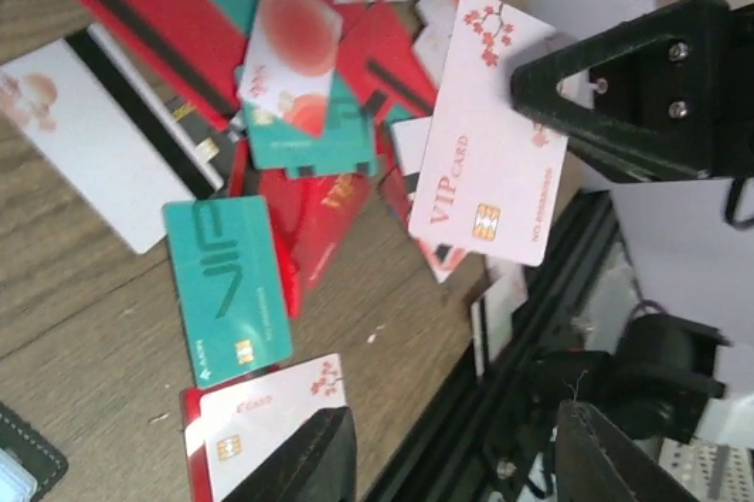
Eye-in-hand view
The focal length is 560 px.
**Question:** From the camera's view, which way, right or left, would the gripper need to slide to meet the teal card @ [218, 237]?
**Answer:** left

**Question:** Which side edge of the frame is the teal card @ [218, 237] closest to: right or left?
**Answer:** left

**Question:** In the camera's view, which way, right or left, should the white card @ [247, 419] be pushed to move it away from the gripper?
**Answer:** left

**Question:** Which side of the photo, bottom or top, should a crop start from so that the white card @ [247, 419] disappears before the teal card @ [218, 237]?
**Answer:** bottom

